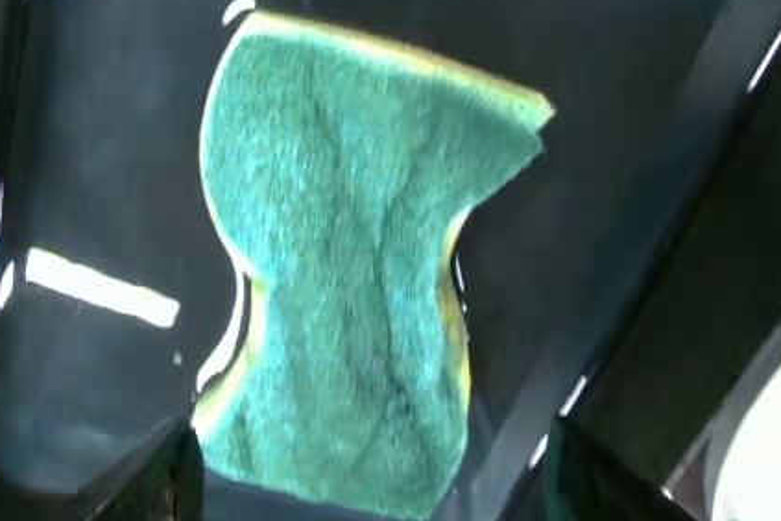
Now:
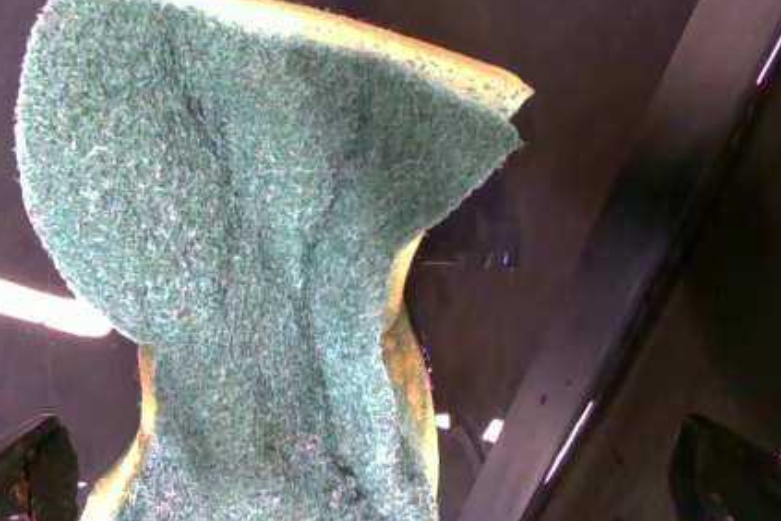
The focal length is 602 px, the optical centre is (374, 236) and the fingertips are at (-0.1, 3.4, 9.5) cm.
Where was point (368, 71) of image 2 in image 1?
[440, 94]
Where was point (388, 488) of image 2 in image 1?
[431, 401]
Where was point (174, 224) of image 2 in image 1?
[301, 192]
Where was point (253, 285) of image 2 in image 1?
[347, 240]
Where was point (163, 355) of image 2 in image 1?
[280, 284]
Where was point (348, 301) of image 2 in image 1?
[413, 254]
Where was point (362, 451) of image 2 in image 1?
[414, 371]
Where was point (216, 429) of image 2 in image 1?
[314, 340]
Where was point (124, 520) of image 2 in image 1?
[233, 413]
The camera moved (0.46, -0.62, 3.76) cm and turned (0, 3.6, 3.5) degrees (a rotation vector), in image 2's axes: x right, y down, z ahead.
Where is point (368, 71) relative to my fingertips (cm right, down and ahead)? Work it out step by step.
Match in image 1: (440, 94)
Lens distortion: small
With the camera's turn undone = (440, 94) rotated by (0, -3.6, -3.5) degrees = (393, 92)
Disparity in x = 393 - 368 = 25 px
Pixels from centre = 393 - 374 = 19 px
Depth = (focal length × move right - pixels from centre × move ahead) / disparity = (602 × 0.46 - 19 × 3.76) / 25 = (276.92 - 71.44) / 25 = 205.48 / 25 = 8.2 cm
Right of the camera = (x - centre x) × depth / focal length = (368 - 374) × 8.2 / 602 = -0.1 cm
Down from the camera = (y - centre y) × depth / focal length = (71 - 236) × 8.2 / 602 = -2.2 cm
Offset = (right, down, depth) - fingertips = (-0.1, -2.2, 8.2) - (-0.1, 3.4, 9.5) = (0.0, -5.6, -1.3) cm
Would the fingertips close on that exact spot? no
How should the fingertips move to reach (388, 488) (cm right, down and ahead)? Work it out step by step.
Match in image 1: (431, 401)
Lens distortion: small
With the camera's turn undone = (431, 401) rotated by (0, -3.6, -3.5) degrees = (403, 398)
Disparity in y = 398 - 488 = -90 px
Pixels from centre = 398 - 236 = 162 px
Depth = (focal length × move down - pixels from centre × move ahead) / disparity = (602 × (-0.62) - 162 × 3.76) / (-90) = (-373.24 - 609.12) / (-90) = -982.36 / (-90) = 10.9 cm
Right of the camera = (x - centre x) × depth / focal length = (388 - 374) × 10.9 / 602 = 0.3 cm
Down from the camera = (y - centre y) × depth / focal length = (488 - 236) × 10.9 / 602 = 4.6 cm
Offset = (right, down, depth) - fingertips = (0.3, 4.6, 10.9) - (-0.1, 3.4, 9.5) = (0.4, 1.2, 1.4) cm
Would the fingertips close on that exact spot? maybe
